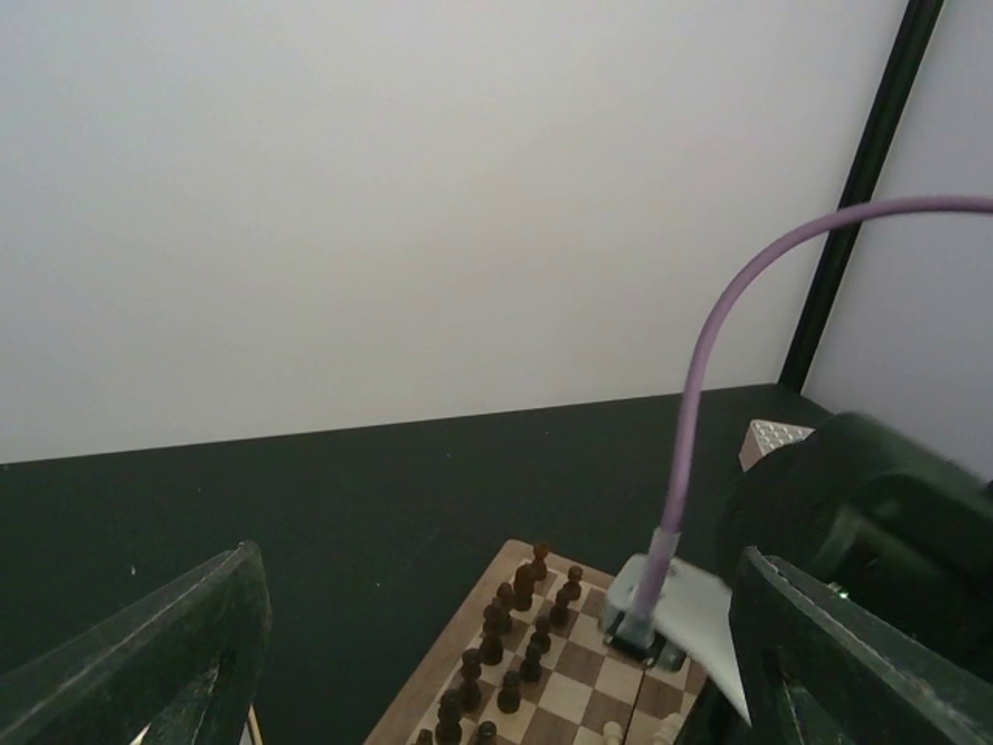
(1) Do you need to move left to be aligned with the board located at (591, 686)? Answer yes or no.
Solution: no
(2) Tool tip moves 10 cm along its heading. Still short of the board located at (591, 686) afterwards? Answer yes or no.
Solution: yes
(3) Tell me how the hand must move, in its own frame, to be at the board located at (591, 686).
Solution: right 6.1 cm / down 30.4 cm / forward 21.5 cm
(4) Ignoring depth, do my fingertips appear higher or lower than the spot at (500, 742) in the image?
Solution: higher
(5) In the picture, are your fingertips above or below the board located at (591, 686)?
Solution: above
